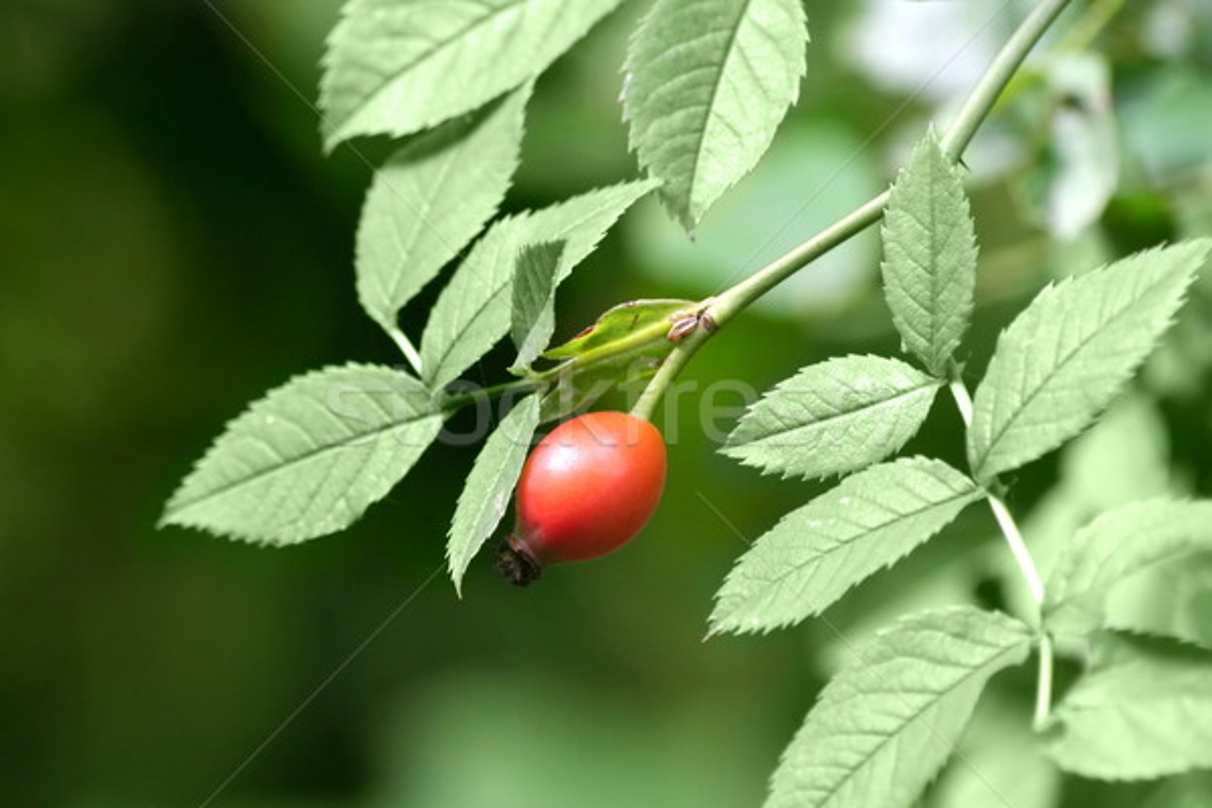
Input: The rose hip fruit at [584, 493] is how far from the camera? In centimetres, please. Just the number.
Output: 17.8
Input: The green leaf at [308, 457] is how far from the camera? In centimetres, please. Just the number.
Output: 19.0
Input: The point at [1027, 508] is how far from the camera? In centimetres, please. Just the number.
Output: 24.6
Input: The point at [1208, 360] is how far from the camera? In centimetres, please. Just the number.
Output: 24.2
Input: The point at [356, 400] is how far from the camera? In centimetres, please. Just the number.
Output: 18.9
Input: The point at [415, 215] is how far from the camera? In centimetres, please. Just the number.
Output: 20.1
